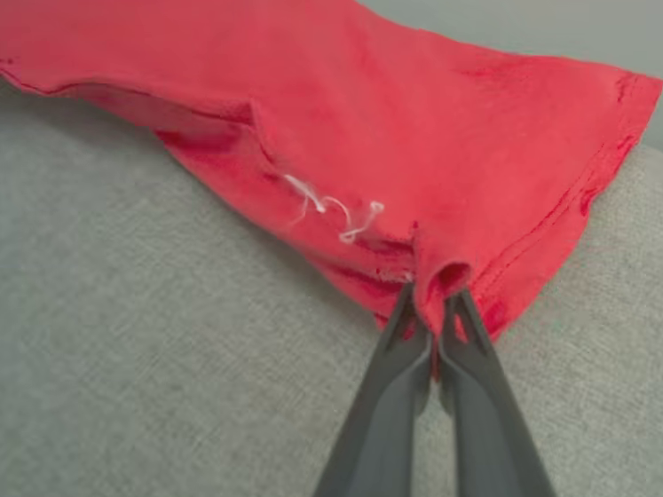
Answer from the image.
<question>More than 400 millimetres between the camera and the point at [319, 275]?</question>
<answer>No</answer>
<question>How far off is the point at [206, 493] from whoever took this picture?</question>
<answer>147 millimetres</answer>
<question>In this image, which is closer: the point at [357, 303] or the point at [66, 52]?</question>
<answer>The point at [357, 303]</answer>
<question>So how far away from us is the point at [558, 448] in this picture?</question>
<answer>141 millimetres</answer>
